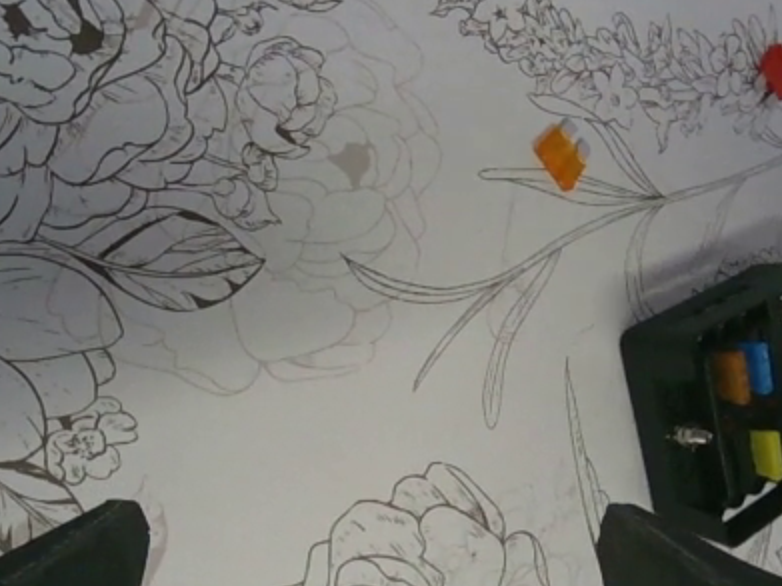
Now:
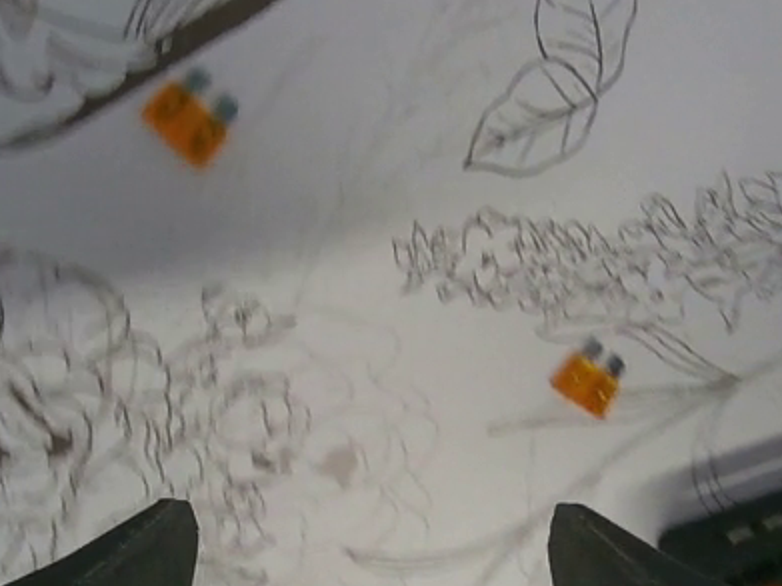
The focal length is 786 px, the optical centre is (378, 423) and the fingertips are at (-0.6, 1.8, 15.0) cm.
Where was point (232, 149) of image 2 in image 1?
out of view
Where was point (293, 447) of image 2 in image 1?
[315, 127]
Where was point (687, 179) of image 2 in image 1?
[643, 11]
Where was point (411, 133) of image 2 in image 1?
out of view
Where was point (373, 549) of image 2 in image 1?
[368, 261]
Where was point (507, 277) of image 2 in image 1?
[513, 35]
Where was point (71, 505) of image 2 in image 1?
[83, 107]
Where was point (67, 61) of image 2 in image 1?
out of view
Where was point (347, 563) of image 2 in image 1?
[342, 268]
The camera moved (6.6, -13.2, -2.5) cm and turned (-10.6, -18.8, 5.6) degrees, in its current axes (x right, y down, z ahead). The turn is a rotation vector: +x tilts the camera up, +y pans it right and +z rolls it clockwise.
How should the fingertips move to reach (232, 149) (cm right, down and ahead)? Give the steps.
Match in image 1: out of view, so can't triangulate
Estimated depth ≈ 19.9 cm
Right of the camera = (x - centre x) × depth / focal length = (232 - 378) × 19.9 / 786 = -3.7 cm
Down from the camera = (y - centre y) × depth / focal length = (149 - 423) × 19.9 / 786 = -6.9 cm
From the fingertips = (right, down, depth) - fingertips = (-3.7, -6.9, 19.9) - (-0.6, 1.8, 15.0) = (-3.1, -8.7, 4.9) cm
Between the fingers? no
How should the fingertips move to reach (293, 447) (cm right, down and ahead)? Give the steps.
Match in image 1: (315, 127)
Lens distortion: small
With the camera's turn undone = (315, 127) rotated by (10.6, 18.8, -5.6) degrees = (543, -69)
Parallax in y = -69 - 447 = -516 px
Pixels from centre = -69 - 423 = -492 px
Depth = (focal length × move down - pixels from centre × move ahead) / parallax = (786 × (-13.2) - (-492) × (-2.5)) / (-516) = (-10375.2 - 1230) / (-516) = -11605.2 / (-516) = 22.5 cm
Right of the camera = (x - centre x) × depth / focal length = (293 - 378) × 22.5 / 786 = -2.4 cm
Down from the camera = (y - centre y) × depth / focal length = (447 - 423) × 22.5 / 786 = 0.7 cm
From the fingertips = (right, down, depth) - fingertips = (-2.4, 0.7, 22.5) - (-0.6, 1.8, 15.0) = (-1.8, -1.1, 7.5) cm
Between the fingers? no
